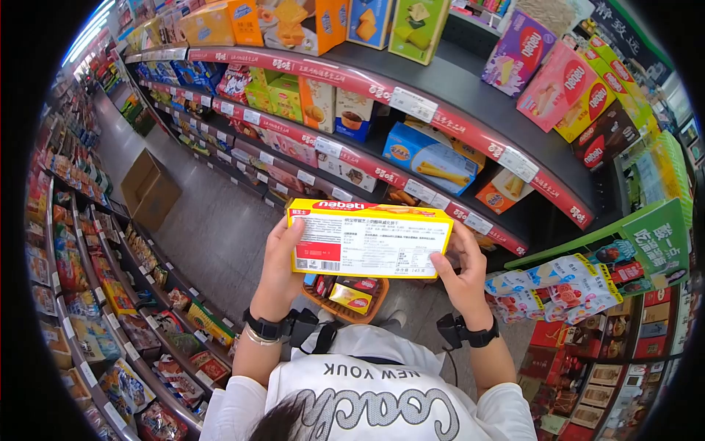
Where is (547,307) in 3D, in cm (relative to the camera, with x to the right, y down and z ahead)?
(67.1, 32.4, 60.4)

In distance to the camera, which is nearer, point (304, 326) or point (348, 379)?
point (348, 379)

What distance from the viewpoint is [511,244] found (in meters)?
0.550

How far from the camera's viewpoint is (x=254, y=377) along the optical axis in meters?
0.270

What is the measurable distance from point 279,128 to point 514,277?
0.879 meters

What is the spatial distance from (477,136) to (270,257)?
0.366 m

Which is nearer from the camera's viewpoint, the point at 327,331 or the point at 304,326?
the point at 304,326

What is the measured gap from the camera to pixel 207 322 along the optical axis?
1.058 meters

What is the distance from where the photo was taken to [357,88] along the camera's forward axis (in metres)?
0.356

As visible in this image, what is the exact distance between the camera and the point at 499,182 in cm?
47.2

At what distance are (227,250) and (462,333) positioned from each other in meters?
1.653

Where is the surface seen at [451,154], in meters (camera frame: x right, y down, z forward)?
(0.194, -0.155, 0.491)

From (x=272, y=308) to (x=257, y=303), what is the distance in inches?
0.91

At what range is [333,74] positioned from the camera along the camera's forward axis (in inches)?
13.87

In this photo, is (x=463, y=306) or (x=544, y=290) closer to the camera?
(x=463, y=306)

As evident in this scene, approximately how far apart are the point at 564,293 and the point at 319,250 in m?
0.695

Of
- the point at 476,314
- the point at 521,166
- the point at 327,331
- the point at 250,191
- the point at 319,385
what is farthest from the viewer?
the point at 250,191

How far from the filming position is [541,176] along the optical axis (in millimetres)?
325

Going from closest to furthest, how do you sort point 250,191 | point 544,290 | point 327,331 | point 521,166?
point 521,166
point 327,331
point 544,290
point 250,191

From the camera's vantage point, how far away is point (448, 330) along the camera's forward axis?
1.039ft

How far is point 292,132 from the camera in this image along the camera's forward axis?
59.7 cm

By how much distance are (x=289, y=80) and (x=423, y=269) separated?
571 mm

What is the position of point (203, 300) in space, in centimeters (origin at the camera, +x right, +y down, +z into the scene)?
(-111.9, 54.5, 117.2)
